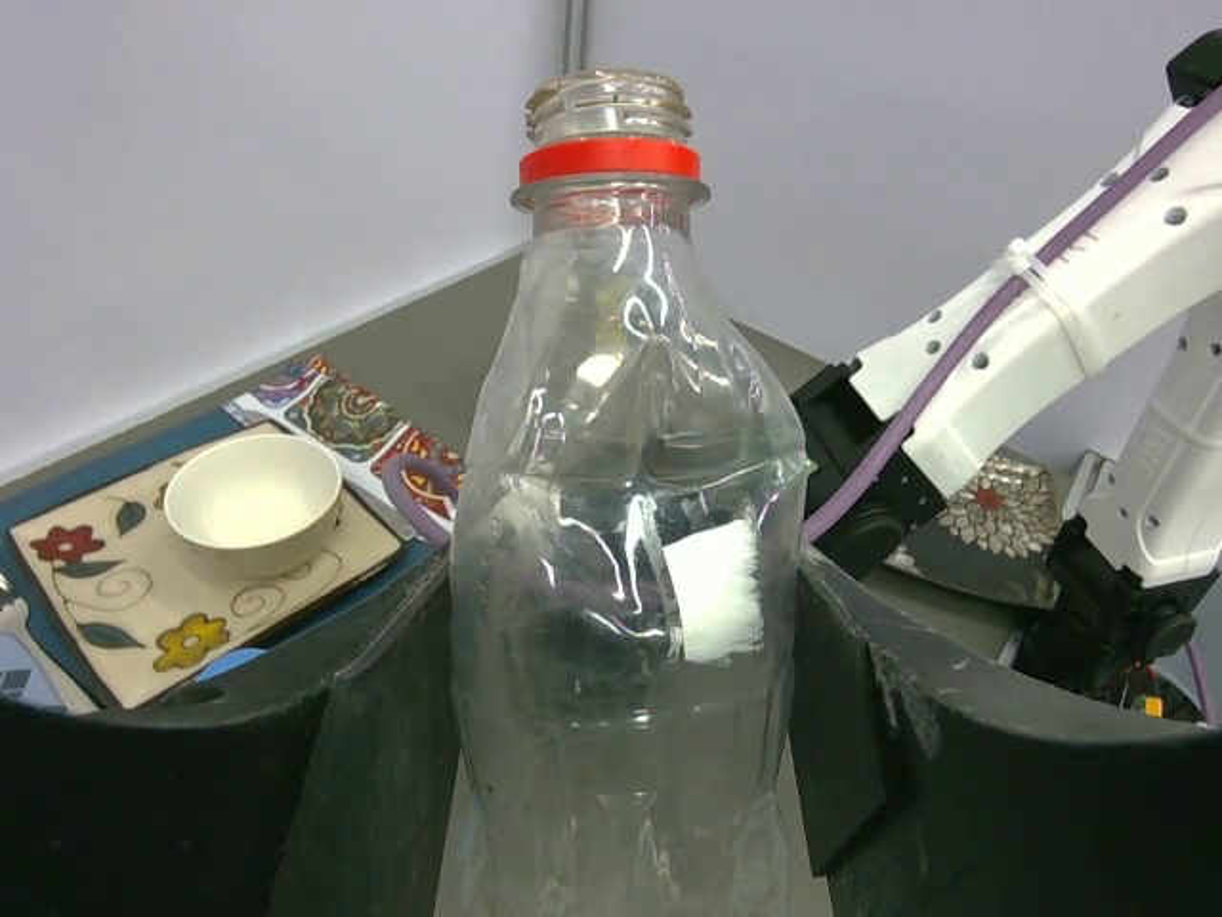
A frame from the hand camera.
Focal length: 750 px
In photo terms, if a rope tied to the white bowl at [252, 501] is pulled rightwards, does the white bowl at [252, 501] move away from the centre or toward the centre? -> toward the centre
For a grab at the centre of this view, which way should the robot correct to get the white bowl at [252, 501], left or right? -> left
